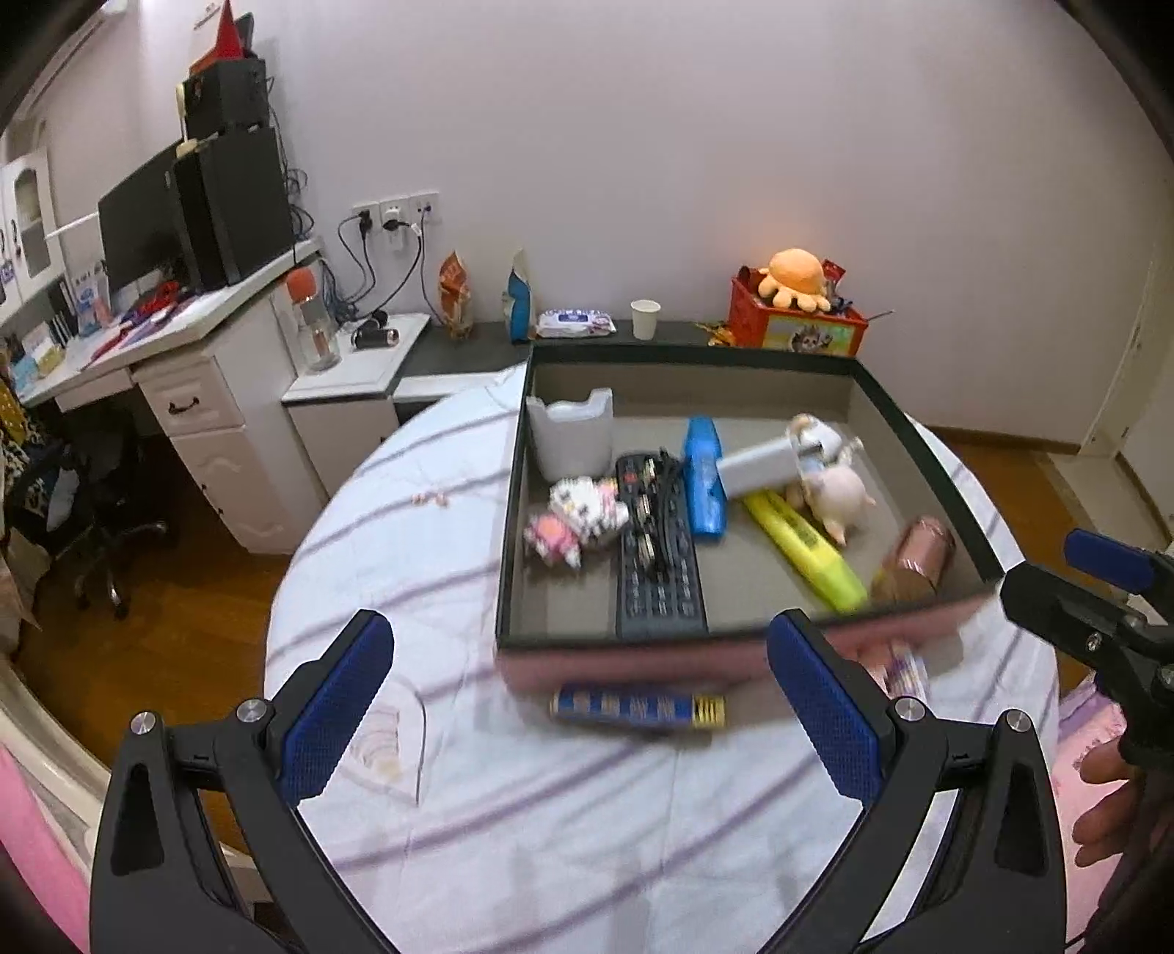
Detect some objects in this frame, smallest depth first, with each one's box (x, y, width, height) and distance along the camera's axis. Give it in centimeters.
- black remote control: [616, 451, 92, 189], 21.8 cm
- pink and black box: [495, 340, 508, 351], 22.5 cm
- yellow highlighter: [743, 490, 125, 123], 23.0 cm
- blue bottle: [683, 416, 43, 124], 26.9 cm
- white plastic container: [526, 388, 87, 96], 27.1 cm
- orange octopus plush: [758, 248, 73, 65], 90.3 cm
- white paper cup: [630, 299, 31, 42], 104.8 cm

